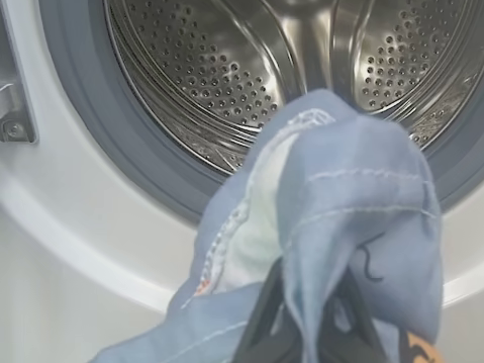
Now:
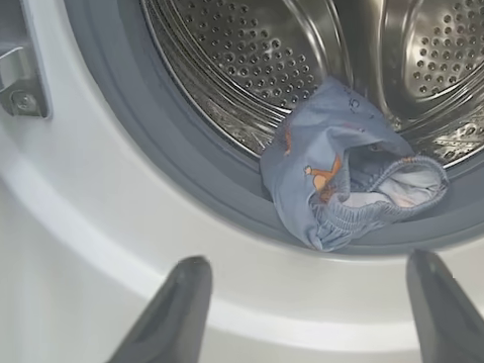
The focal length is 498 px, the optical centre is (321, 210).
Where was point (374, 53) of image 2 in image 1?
[325, 72]
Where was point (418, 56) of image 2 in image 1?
[366, 73]
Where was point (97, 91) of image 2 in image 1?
[78, 118]
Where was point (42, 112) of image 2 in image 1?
[30, 138]
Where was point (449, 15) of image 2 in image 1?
[390, 36]
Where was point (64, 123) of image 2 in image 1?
[48, 146]
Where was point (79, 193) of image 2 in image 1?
[63, 208]
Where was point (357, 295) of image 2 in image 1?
hidden
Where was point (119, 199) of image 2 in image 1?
[100, 211]
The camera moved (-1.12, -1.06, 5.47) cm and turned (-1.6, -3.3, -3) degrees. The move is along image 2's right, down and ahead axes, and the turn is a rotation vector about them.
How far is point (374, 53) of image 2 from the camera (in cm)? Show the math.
Match in image 1: (325, 72)
Lens distortion: small
Without the rotation = (325, 72) rotated by (1.6, 3.3, 3) degrees = (362, 58)
Shift in x = 362 - 374 = -12 px
Pixels from centre = 362 - 321 = 41 px
Depth = (focal length · move right - pixels from centre · move ahead) / shift = (498 · (-1.12) - 41 · 5.47) / (-12) = (-557.76 - 224.27) / (-12) = -782.03 / (-12) = 65.2 cm
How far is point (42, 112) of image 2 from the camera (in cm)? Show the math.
Match in image 1: (30, 138)
Lens distortion: small
Without the rotation = (30, 138) rotated by (1.6, 3.3, 3) degrees = (70, 112)
Shift in x = 70 - 42 = 28 px
Pixels from centre = 70 - 321 = -251 px
Depth = (focal length · move right - pixels from centre · move ahead) / shift = (498 · (-1.12) - (-251) · 5.47) / 28 = (-557.76 - (-1372.97)) / 28 = 815.21 / 28 = 29.1 cm
